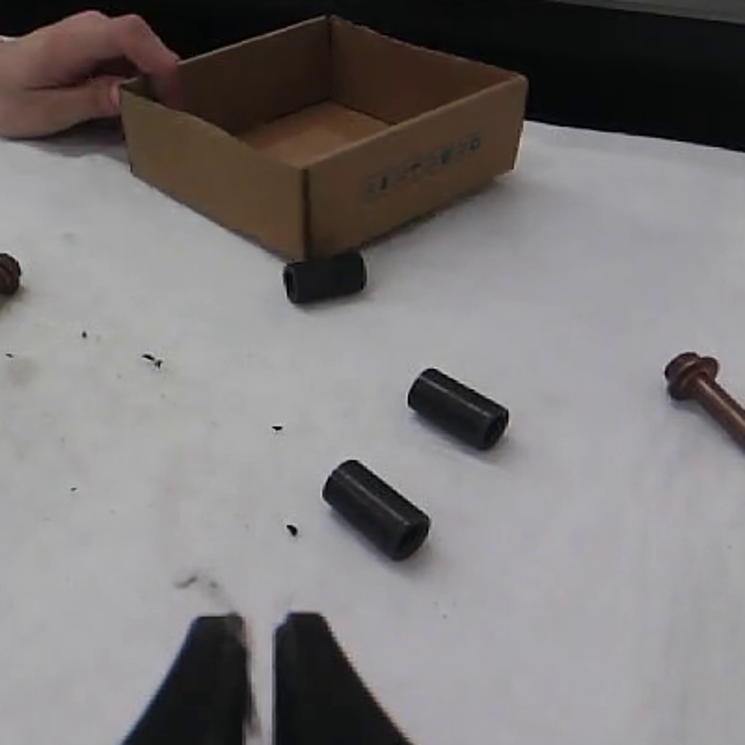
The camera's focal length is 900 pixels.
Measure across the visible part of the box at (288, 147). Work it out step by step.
Actual size ≈ 18.3 cm
Opposite edges: (160, 189), (514, 74)
Size in the image = √((514 - 160)² + (189 - 74)²) = 372 px
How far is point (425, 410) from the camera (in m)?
0.332
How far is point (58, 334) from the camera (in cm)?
37.2
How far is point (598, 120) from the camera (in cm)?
59.4
